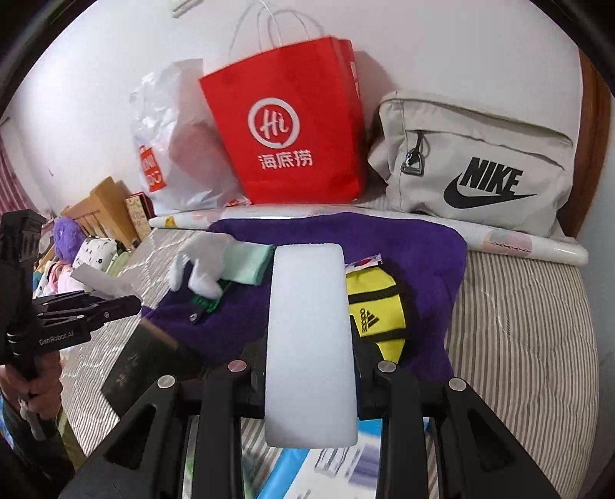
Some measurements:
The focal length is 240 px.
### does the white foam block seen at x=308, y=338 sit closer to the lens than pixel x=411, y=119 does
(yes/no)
Yes.

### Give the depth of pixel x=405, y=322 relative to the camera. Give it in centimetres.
19.8 cm.

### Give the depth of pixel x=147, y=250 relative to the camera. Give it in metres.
0.445 m.

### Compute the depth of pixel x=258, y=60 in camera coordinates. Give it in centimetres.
23.7 cm.

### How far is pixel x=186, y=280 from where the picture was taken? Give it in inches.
12.0 in.

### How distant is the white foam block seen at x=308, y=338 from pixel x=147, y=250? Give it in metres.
0.526 m.

